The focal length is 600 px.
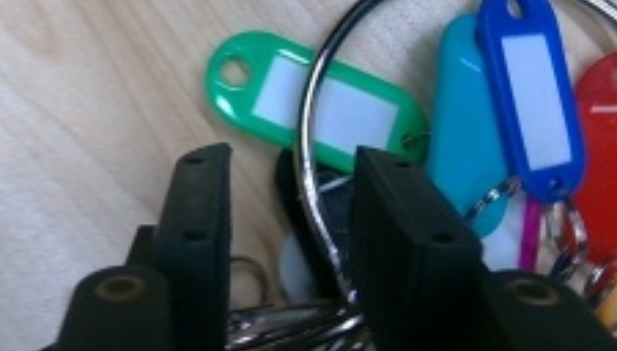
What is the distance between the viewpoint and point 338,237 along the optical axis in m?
0.120

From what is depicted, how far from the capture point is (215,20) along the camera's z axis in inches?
4.93

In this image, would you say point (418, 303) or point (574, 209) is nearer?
point (418, 303)

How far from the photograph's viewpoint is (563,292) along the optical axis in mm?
74

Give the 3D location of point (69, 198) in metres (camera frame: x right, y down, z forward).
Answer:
(-0.050, 0.005, 0.121)

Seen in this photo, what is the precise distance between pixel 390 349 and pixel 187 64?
7.3 centimetres

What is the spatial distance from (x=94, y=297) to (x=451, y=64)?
0.086 metres

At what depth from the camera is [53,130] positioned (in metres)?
0.120

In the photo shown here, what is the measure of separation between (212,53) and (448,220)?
0.221ft

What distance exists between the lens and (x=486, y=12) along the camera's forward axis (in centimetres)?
12.8

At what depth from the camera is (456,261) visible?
75 mm

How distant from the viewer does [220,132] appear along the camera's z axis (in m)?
0.126

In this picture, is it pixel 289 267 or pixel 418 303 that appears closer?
pixel 418 303

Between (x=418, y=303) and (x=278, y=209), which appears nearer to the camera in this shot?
(x=418, y=303)

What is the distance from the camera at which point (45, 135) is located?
119mm

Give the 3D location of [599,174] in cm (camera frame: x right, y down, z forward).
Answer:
(6.1, 0.0, 13.3)

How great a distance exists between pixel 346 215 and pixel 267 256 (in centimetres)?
2.0

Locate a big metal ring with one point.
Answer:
[511, 122]
